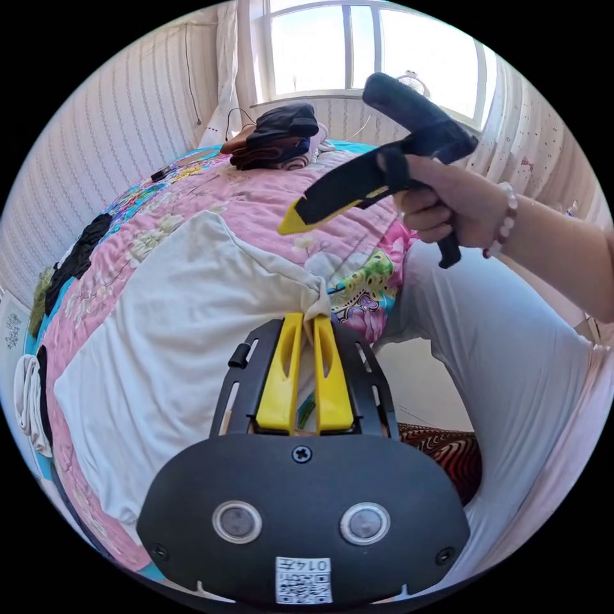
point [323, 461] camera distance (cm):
4
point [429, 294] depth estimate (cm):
28
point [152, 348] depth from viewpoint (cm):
18
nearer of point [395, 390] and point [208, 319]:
point [208, 319]
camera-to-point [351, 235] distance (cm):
31
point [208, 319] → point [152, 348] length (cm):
10
